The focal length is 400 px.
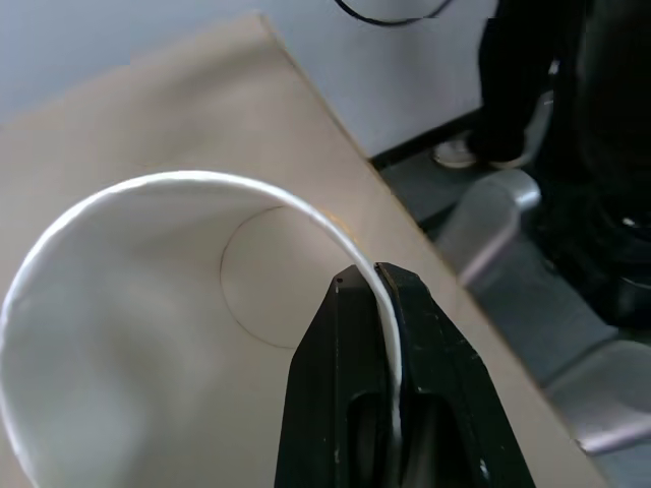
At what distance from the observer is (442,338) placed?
0.213ft

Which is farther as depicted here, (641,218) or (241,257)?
(641,218)

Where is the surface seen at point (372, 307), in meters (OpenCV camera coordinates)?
(0.008, 0.011, 0.071)

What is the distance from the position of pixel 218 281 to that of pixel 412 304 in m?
0.075

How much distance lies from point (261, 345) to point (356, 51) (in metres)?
0.851

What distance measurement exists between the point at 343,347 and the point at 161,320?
0.064m

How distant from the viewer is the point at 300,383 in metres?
0.062

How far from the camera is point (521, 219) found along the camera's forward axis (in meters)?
0.459

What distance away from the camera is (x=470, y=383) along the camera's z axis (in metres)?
0.060

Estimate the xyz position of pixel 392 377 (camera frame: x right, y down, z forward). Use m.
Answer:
(0.010, 0.021, 0.063)

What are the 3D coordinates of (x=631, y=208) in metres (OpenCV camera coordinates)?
(0.262, -0.032, 0.339)

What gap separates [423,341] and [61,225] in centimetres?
5.9

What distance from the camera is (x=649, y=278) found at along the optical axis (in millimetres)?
370

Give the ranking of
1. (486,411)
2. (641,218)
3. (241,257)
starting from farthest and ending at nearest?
(641,218), (241,257), (486,411)

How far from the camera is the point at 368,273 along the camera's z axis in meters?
0.071

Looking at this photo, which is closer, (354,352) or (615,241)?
(354,352)

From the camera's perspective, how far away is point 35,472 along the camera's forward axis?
0.220 feet

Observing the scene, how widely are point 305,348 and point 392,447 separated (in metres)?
0.020

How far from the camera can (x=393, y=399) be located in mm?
62

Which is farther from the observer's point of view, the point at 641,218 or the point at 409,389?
the point at 641,218

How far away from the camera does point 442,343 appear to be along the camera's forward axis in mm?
64

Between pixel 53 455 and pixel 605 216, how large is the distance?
43.4 cm

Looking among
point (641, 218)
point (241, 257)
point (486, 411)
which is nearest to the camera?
point (486, 411)
